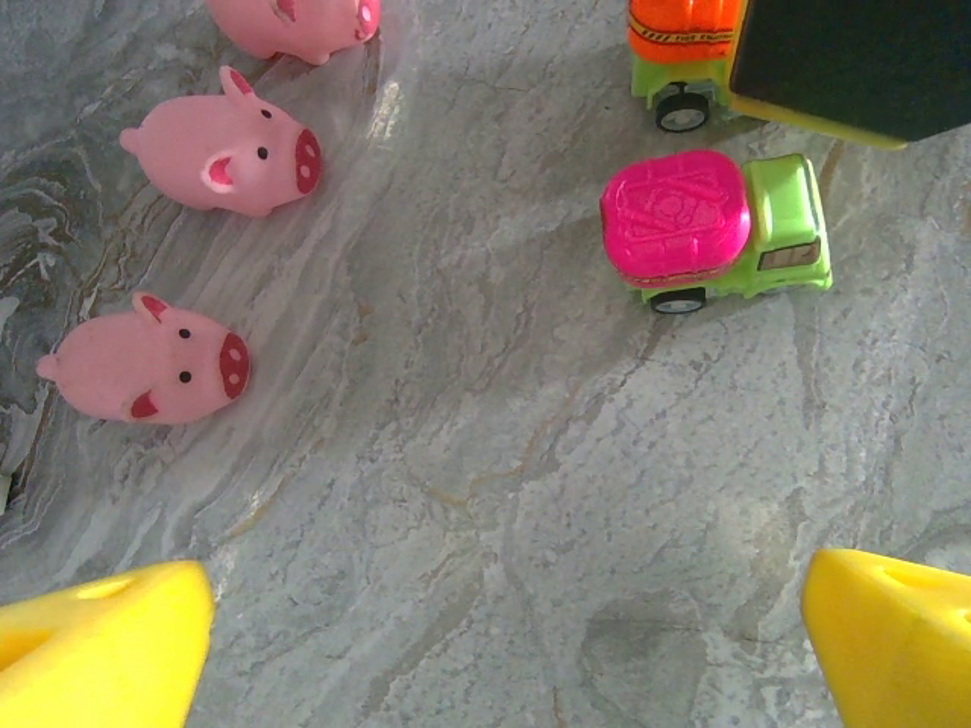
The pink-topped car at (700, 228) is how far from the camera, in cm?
About 11.6 centimeters
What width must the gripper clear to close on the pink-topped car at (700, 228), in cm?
About 4.4 centimeters
